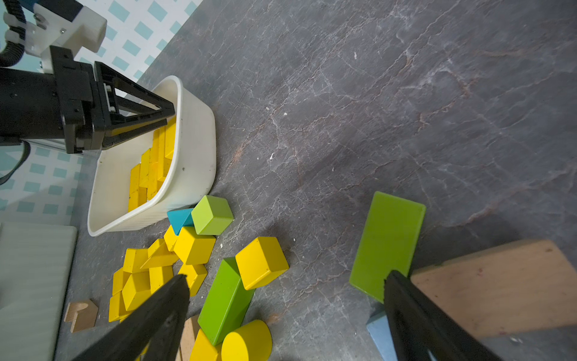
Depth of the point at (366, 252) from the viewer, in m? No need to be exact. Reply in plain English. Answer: The camera sees the point at (366, 252) at a depth of 0.13m.
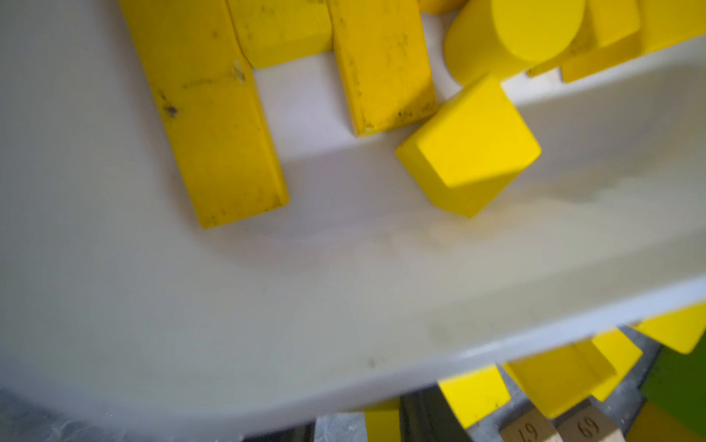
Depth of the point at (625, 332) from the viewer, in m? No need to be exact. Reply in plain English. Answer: The camera sees the point at (625, 332) at a depth of 0.13m.
